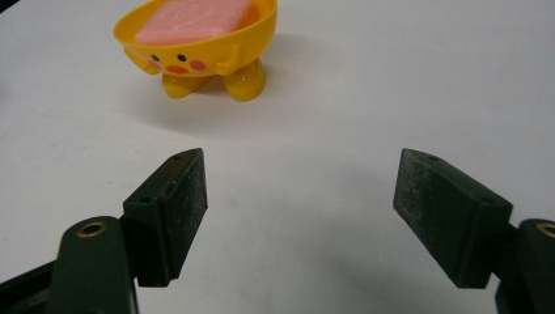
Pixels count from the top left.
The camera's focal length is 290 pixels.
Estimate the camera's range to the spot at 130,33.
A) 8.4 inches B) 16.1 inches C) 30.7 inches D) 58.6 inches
A
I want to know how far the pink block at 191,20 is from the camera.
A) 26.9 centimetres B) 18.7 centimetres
B
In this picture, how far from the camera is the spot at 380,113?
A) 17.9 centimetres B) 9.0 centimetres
A
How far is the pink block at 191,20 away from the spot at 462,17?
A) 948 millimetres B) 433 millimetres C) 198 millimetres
C
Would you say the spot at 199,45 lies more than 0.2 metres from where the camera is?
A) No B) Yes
A
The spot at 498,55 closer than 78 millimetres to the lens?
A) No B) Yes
A
